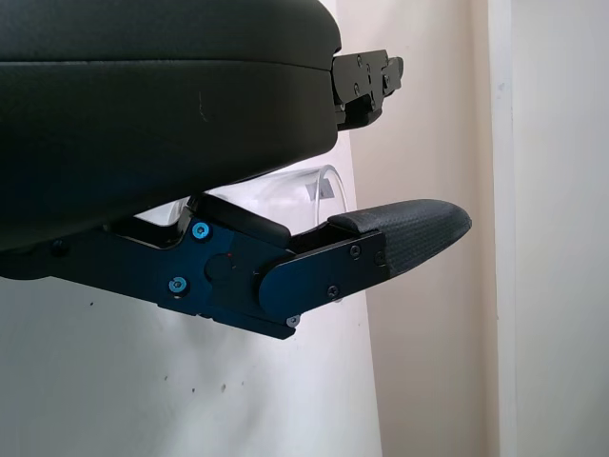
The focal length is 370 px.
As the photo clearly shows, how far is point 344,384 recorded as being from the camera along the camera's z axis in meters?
0.477

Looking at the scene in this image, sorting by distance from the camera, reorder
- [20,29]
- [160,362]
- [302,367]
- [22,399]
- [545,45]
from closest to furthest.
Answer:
[20,29]
[22,399]
[160,362]
[302,367]
[545,45]

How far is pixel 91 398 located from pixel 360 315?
19.29 inches

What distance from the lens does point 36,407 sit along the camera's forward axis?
12.0 cm

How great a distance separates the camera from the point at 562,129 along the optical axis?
56.1 cm

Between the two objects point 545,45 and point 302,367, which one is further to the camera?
point 545,45

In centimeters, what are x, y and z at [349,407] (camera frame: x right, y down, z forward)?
(6.1, 24.1, 49.3)

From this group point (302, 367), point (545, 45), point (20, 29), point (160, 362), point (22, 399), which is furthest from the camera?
point (545, 45)

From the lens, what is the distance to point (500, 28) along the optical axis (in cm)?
47.9

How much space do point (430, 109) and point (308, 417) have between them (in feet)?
1.538

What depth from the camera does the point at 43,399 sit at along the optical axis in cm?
12.2

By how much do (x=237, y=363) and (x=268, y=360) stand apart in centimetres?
4.6

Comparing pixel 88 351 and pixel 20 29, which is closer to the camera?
pixel 20 29

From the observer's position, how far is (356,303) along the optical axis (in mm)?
570

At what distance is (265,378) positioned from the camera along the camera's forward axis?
26.6 cm

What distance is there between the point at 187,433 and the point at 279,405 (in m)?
0.112

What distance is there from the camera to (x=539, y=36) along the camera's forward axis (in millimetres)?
533

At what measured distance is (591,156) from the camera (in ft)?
1.851

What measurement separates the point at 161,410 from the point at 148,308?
0.158 feet

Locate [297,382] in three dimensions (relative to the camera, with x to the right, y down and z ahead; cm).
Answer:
(-0.6, 13.7, 32.5)

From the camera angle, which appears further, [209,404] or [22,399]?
[209,404]

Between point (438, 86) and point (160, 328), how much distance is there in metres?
0.544

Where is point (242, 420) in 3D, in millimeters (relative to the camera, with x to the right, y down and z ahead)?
(-39, 123, 235)
